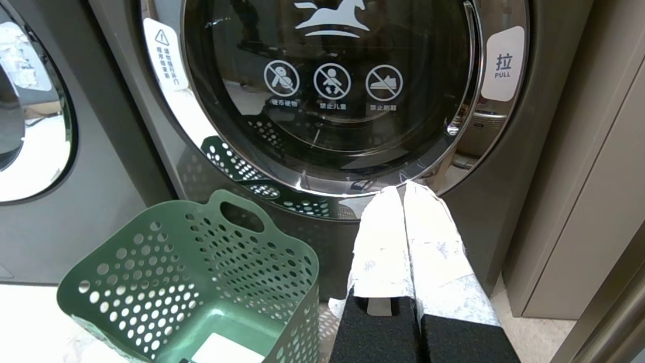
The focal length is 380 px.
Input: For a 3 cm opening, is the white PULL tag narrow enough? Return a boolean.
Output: false
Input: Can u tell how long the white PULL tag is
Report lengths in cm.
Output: 9.5 cm
